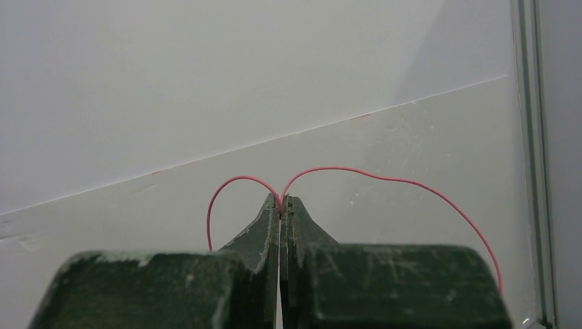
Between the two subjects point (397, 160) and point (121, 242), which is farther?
point (397, 160)

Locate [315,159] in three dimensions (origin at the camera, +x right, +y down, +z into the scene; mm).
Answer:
(35, -8, 419)

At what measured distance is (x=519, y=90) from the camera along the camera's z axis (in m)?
0.60

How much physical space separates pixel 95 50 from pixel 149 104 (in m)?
0.07

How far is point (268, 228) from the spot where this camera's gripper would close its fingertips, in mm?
52

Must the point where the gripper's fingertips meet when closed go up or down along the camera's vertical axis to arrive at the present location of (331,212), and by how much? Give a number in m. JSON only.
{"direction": "down", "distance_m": 0.050}

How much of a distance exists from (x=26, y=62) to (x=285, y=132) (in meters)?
0.28

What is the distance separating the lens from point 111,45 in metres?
0.32

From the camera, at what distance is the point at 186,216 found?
0.36 metres

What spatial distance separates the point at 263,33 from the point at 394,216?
342 millimetres

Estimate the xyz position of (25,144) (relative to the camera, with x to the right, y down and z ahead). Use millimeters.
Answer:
(-266, -20, 294)

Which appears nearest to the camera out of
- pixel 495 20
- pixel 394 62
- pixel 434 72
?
pixel 394 62

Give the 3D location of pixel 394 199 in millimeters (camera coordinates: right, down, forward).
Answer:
(169, 57, 482)

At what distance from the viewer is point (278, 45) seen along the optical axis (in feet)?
1.28

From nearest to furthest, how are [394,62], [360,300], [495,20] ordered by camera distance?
[360,300], [394,62], [495,20]

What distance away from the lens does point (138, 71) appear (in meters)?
0.33

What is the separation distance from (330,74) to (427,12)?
22.5cm

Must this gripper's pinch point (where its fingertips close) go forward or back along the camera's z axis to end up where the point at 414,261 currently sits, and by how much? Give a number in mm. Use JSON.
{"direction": "back", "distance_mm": 116}

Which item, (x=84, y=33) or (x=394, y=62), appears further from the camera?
(x=394, y=62)

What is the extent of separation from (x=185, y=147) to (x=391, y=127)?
311 mm

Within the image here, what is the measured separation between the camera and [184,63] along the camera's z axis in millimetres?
347

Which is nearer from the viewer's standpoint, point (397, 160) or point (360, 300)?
point (360, 300)

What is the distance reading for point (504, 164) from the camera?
1.951 feet

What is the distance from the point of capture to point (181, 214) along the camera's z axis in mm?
354

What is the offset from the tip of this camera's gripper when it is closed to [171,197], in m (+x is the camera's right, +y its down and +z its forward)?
(-0.138, 0.019, 0.200)

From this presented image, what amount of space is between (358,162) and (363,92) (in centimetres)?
10.5

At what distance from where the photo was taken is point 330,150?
42.8cm
